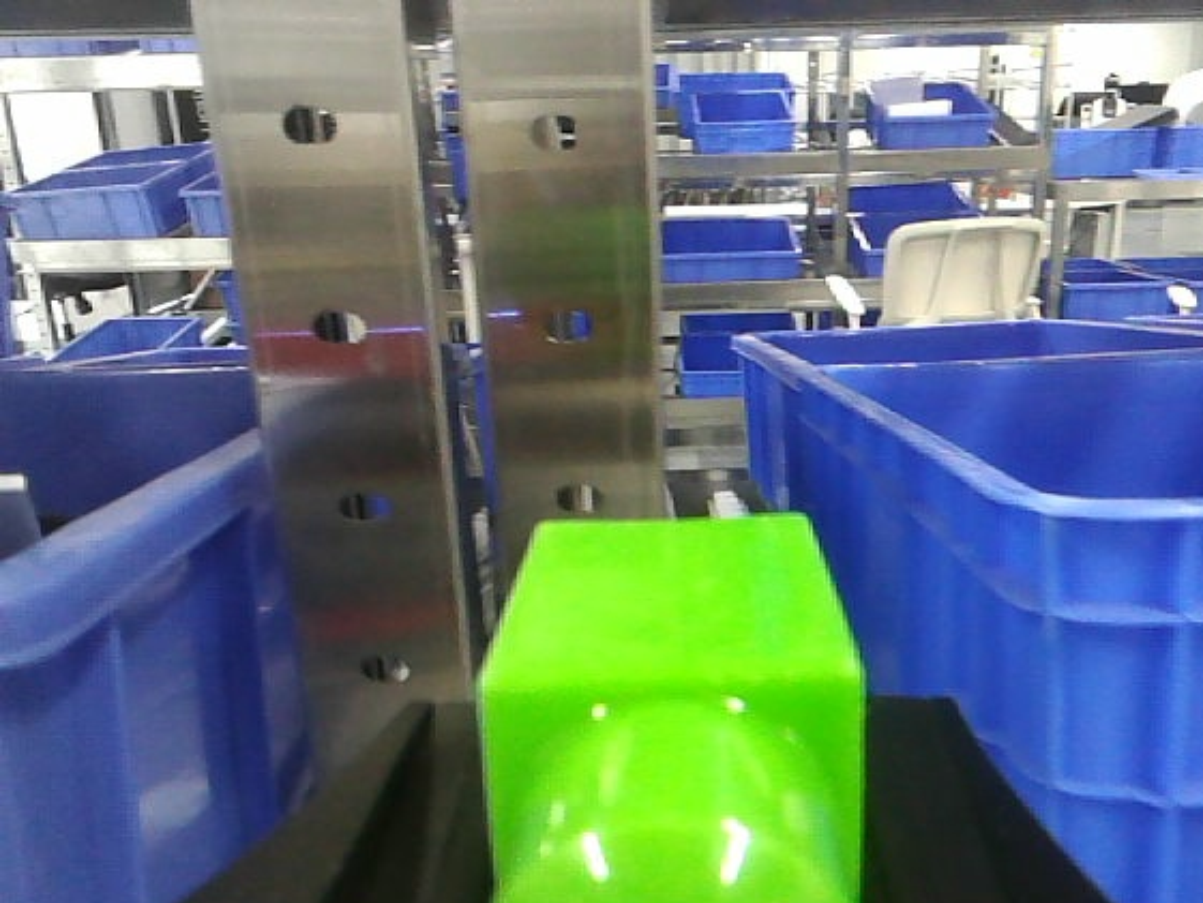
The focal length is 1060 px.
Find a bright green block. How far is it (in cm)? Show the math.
Pixel: (670, 623)
Edges: (485, 771), (863, 771)
Size in pixels = 863 − 485 = 378 px
Actual size ≈ 3.2 cm
Distance from the camera = focal length × actual size ÷ size in pixels = 1060 × 3.2 ÷ 378 = 9.0 cm
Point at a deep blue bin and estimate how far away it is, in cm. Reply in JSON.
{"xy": [1073, 560], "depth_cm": 25.3}
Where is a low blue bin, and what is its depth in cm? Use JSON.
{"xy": [127, 687], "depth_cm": 24.0}
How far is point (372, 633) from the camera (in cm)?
29.2
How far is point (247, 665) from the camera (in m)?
0.318
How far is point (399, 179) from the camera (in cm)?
25.5
